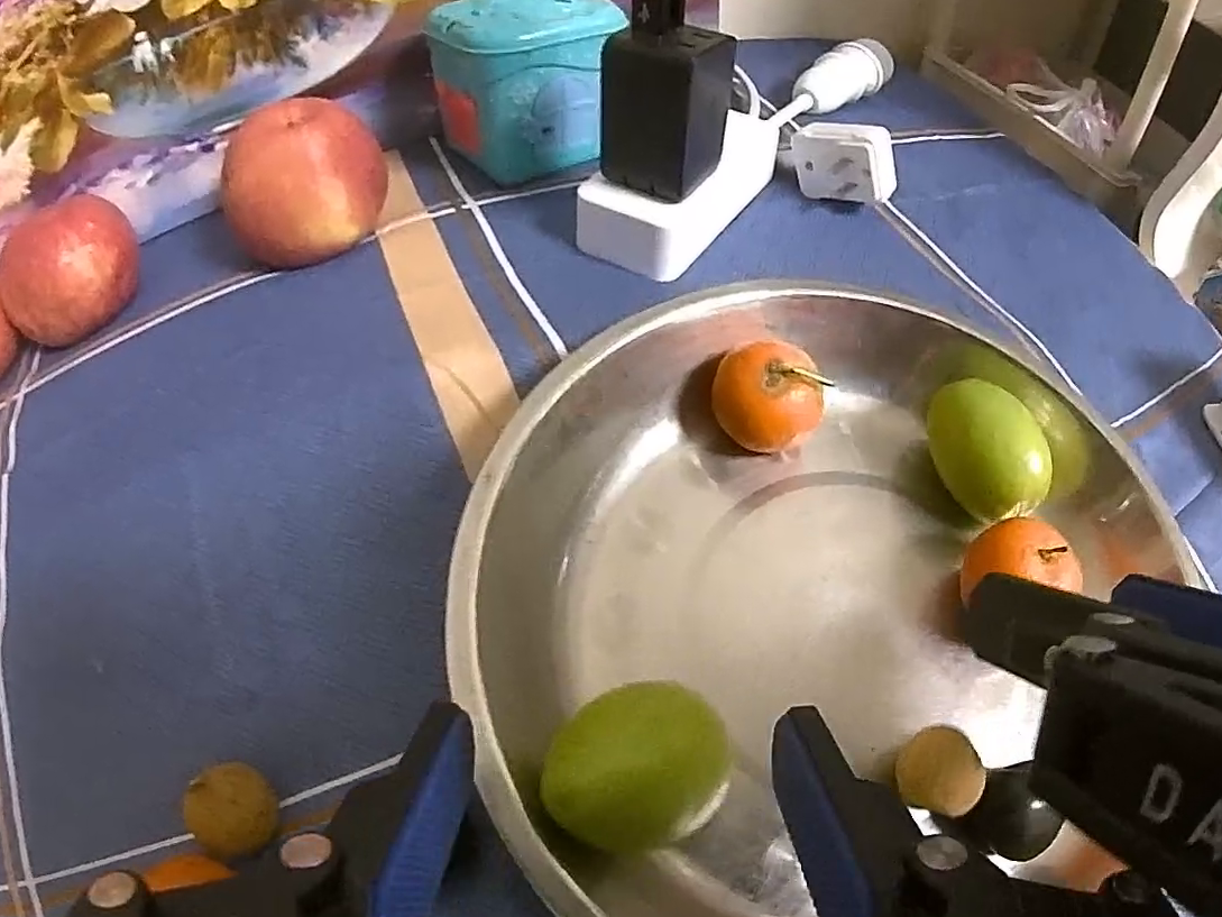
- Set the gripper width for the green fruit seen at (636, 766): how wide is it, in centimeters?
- 4.1cm
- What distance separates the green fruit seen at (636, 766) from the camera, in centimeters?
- 13.2cm
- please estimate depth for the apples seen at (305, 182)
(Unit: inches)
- 9.2in
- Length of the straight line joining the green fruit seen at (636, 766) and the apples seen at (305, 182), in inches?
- 9.9in
